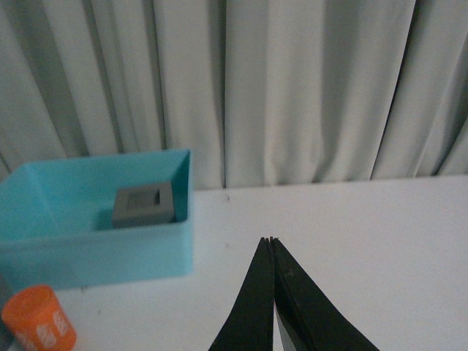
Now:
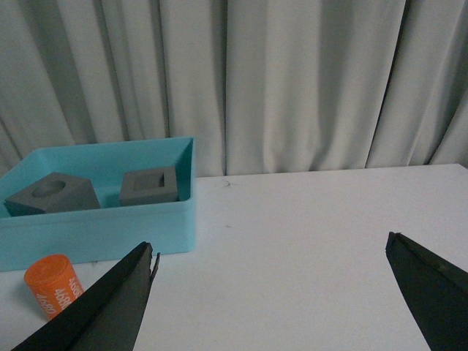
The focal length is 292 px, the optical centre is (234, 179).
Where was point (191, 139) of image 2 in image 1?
[188, 151]
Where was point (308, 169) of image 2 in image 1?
[311, 181]
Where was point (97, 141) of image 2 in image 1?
[89, 152]
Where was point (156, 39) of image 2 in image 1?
[150, 46]
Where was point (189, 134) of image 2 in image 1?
[185, 144]
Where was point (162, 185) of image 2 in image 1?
[158, 202]
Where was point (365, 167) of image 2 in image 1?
[371, 178]
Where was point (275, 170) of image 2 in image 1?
[276, 183]
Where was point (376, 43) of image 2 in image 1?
[383, 50]
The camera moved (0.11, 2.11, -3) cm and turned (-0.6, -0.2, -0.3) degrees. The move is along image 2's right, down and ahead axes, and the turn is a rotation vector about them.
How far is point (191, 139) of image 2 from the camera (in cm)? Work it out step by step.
Same point in image 1: (188, 151)
Lens distortion: small
Corrected for the turn = (188, 151) rotated by (0.6, 0.2, 0.3) degrees = (189, 148)
Parallax in y = 148 - 139 = 9 px, too small to triangulate
Depth ~ 59.2 cm
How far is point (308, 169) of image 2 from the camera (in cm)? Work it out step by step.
Same point in image 1: (311, 181)
Lens distortion: small
Corrected for the turn = (311, 181) rotated by (0.6, 0.2, 0.3) degrees = (312, 178)
Parallax in y = 178 - 169 = 9 px, too small to triangulate
Depth ~ 67.7 cm
